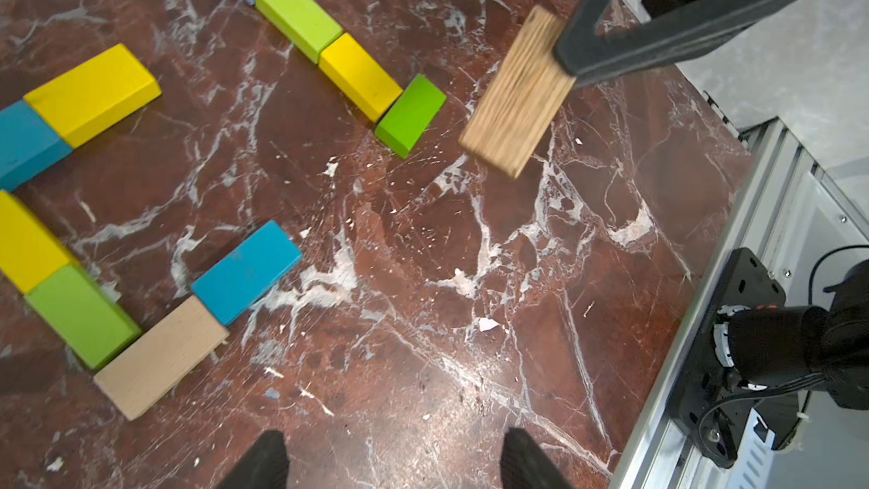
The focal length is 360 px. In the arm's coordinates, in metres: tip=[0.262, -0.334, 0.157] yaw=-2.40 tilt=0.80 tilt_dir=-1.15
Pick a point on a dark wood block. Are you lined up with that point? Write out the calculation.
Dark wood block: at (515, 94)
Going straight down, the gripper lands at: (323, 394)
Offset right in the image ≈ 0.054 m
Offset up in the image ≈ 0.118 m
Image right, in the arm's axes = (cos(yaw), sin(yaw)) = (cos(-2.40), sin(-2.40)) = (-0.737, -0.675)
Image up, in the arm's axes = (-sin(yaw), cos(yaw)) = (0.675, -0.737)
Move = offset right × image right + offset up × image up = 0.054 × (-0.737, -0.675) + 0.118 × (0.675, -0.737) = (0.040, -0.123) m
New position = tip + move = (0.262, -0.334) + (0.040, -0.123) = (0.302, -0.457) m
Distance to move = √(0.040² + (-0.123)²) = 0.129 m
Lined up (within 0.02 m)? 0.129 ≥ 0.02, so no
